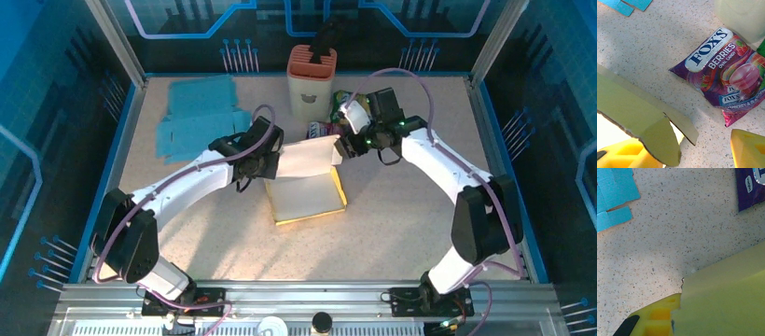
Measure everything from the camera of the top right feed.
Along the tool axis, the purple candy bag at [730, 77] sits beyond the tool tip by twelve centimetres.
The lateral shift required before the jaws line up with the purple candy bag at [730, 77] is five centimetres to the right.
